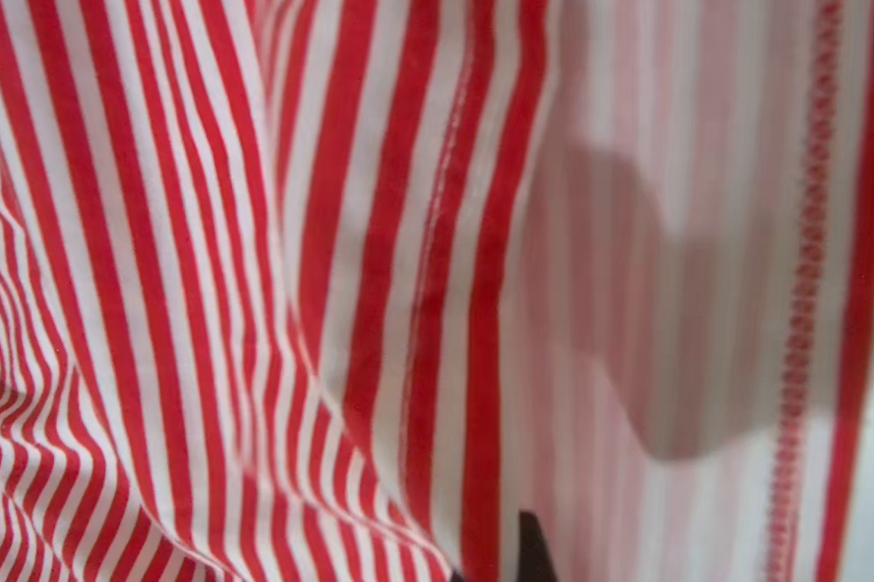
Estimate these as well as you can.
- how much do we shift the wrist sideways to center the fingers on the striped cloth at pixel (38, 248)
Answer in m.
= left: 0.125
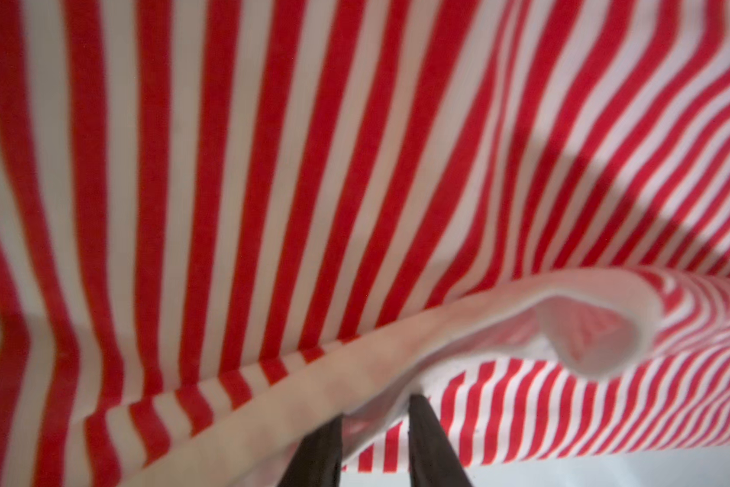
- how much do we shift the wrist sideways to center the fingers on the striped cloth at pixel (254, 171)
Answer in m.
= left: 0.029
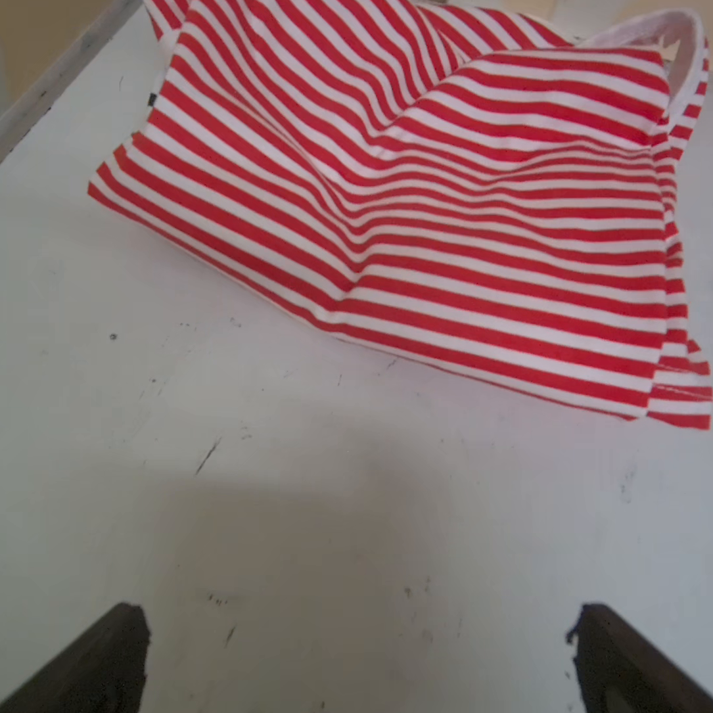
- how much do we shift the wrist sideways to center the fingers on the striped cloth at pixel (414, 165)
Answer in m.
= right: 0.026
